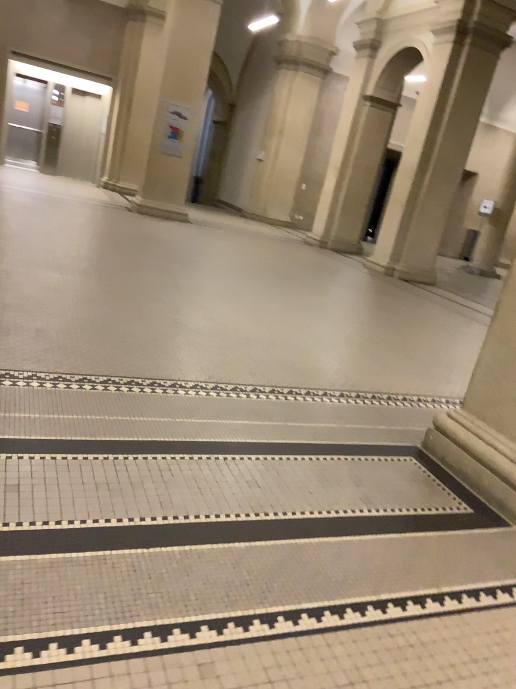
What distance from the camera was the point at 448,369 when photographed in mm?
4844

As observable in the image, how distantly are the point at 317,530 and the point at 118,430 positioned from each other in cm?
99

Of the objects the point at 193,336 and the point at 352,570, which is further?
the point at 193,336

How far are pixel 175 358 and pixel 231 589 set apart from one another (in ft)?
6.71

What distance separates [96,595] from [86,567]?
0.12 m

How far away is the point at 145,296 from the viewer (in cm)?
485

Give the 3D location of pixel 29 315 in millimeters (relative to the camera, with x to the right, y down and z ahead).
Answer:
(-1521, -147, 3828)

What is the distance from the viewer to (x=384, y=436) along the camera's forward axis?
10.6ft

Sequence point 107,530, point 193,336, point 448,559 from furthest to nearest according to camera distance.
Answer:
1. point 193,336
2. point 448,559
3. point 107,530

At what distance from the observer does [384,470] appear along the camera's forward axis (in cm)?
281

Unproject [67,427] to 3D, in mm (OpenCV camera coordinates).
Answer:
(-827, 396, 2494)

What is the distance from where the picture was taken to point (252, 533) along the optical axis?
2066 millimetres

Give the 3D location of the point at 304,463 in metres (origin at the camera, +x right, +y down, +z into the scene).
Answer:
(0.22, 0.59, 2.71)

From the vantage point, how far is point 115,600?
1.61 m

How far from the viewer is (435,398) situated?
3.99 m

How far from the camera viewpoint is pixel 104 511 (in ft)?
6.50

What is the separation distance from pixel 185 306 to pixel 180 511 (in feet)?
9.49

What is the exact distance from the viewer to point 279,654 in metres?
1.57

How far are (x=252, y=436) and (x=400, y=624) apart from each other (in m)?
1.23

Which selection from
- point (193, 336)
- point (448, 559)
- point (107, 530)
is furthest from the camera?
point (193, 336)

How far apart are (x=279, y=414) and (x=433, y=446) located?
835mm

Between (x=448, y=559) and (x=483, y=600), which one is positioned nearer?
(x=483, y=600)
